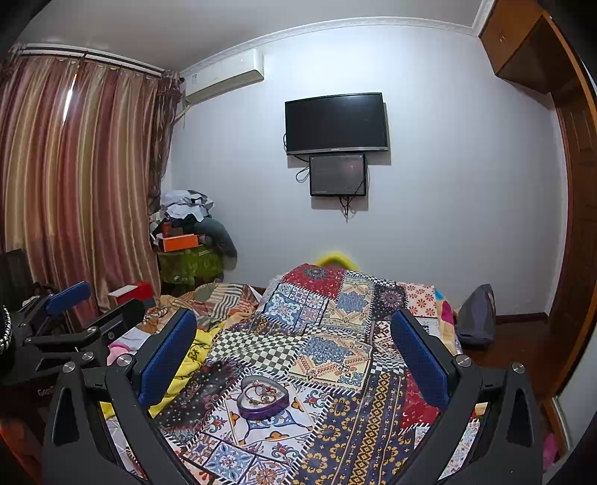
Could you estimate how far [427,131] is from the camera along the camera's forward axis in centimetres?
125.3

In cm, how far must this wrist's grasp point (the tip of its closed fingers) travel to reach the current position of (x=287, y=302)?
74.7

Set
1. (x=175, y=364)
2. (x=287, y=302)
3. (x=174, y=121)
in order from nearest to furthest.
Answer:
(x=175, y=364), (x=287, y=302), (x=174, y=121)

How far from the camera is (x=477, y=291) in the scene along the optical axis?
1233 millimetres

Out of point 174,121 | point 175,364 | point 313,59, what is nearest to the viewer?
point 175,364

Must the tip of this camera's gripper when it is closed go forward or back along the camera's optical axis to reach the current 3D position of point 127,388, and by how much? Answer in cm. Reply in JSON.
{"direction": "back", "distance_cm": 7.8}

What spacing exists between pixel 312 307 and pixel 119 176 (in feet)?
6.124

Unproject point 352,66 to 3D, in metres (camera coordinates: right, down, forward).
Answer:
(0.472, -1.385, 1.322)

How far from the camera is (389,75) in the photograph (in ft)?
4.075

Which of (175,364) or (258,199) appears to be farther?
(258,199)

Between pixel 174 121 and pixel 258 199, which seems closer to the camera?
pixel 258 199

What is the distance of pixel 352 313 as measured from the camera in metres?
0.808

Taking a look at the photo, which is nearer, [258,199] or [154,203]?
[258,199]

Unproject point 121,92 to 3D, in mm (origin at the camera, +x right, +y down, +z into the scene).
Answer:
(-1549, -1407, 1306)

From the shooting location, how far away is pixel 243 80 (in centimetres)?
160.8

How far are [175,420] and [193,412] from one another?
46 mm

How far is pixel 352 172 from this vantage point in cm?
145.8

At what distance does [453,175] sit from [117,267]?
104.89 inches

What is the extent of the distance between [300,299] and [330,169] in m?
0.991

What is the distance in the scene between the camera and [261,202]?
1831mm

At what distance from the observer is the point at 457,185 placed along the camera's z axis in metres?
1.251

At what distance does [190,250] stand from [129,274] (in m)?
0.615

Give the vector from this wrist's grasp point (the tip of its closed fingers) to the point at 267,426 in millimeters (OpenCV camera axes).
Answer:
(-42, 284, 188)

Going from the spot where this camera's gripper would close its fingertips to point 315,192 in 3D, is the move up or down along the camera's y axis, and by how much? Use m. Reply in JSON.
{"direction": "up", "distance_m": 0.418}

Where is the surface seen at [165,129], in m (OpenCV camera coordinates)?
(-1.294, -1.207, 1.898)

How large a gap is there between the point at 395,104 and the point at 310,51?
0.841 meters

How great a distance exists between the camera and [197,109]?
189.7 cm
